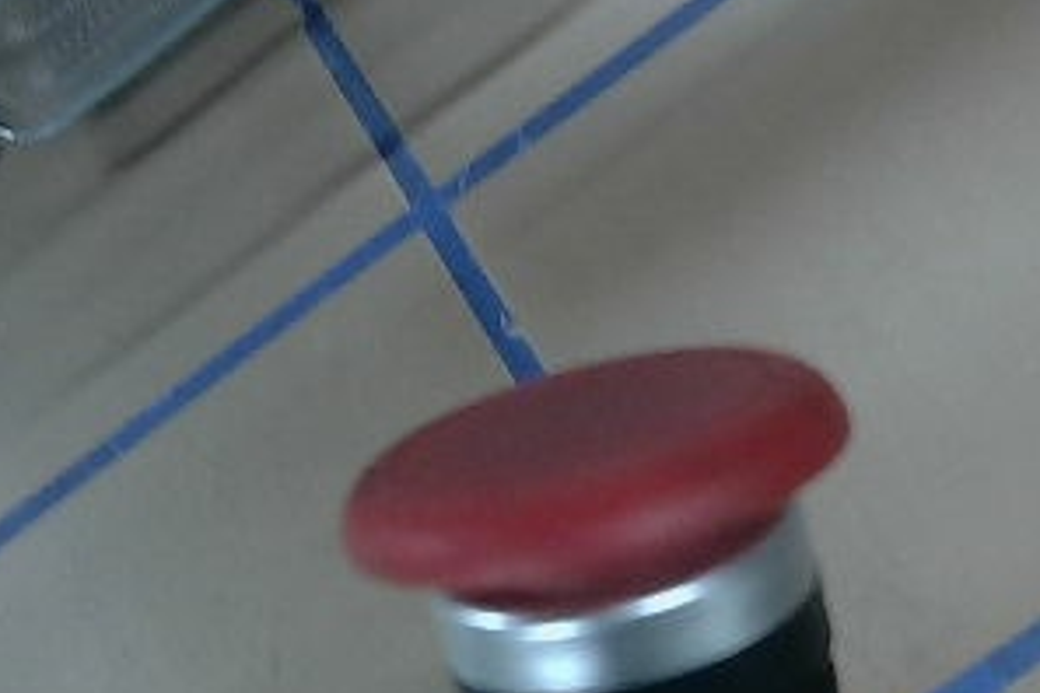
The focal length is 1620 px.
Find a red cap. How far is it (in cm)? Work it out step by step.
Pixel: (586, 488)
Opposite edges: (355, 556), (846, 412)
Size in the image = sqrt((846 - 355)**2 + (556 - 412)**2) = 512 px
Actual size ~ 3.6 cm
Depth = focal length * actual size / size in the image = 1620 * 3.6 / 512 = 11.4 cm
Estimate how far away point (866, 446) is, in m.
0.458
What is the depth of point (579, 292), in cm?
51.3
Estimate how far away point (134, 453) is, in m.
0.557
